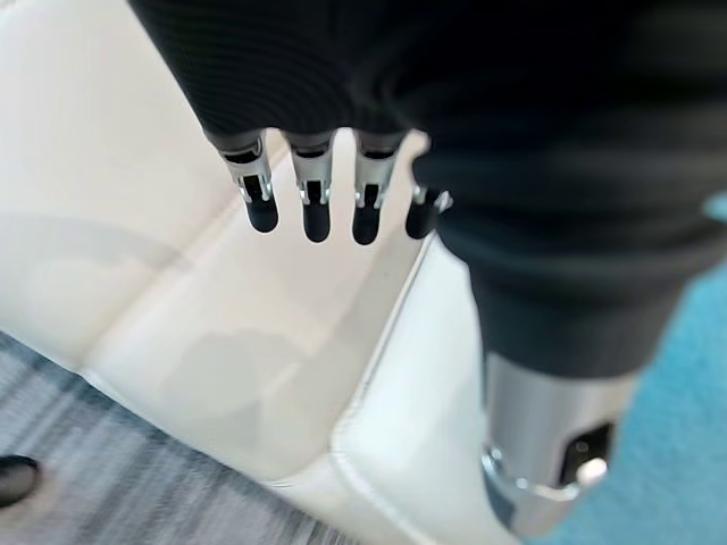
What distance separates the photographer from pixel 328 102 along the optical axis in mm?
70

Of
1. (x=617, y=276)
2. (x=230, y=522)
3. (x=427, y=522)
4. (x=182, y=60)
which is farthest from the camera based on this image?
(x=230, y=522)

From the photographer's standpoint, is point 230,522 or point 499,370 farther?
point 230,522

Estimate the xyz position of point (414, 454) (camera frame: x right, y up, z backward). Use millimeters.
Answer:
(31, -116, -254)

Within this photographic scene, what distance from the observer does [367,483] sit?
0.878 ft

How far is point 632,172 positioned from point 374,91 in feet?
0.14

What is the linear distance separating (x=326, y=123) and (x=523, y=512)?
0.281 ft

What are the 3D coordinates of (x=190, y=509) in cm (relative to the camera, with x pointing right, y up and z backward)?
(-26.0, -31.4, -51.5)

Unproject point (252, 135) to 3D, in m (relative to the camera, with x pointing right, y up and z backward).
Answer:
(-0.032, 0.043, -0.098)

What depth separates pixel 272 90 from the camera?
0.07 metres

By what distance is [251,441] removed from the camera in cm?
25.0

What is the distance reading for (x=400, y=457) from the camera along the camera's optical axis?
25.8 centimetres

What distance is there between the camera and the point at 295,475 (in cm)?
26.8

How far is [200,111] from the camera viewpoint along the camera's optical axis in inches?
3.27

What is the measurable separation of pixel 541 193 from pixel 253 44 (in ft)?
0.17

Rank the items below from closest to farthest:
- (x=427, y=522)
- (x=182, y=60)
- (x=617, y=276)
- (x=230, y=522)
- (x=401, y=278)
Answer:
(x=617, y=276)
(x=182, y=60)
(x=427, y=522)
(x=401, y=278)
(x=230, y=522)

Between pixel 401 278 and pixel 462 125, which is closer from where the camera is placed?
pixel 462 125

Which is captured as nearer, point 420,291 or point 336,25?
point 336,25

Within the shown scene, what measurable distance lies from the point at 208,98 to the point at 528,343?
79mm

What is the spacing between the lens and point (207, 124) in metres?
0.09

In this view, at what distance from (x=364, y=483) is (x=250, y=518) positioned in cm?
40.6

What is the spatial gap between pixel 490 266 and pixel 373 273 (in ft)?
0.87

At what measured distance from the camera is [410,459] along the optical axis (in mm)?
253
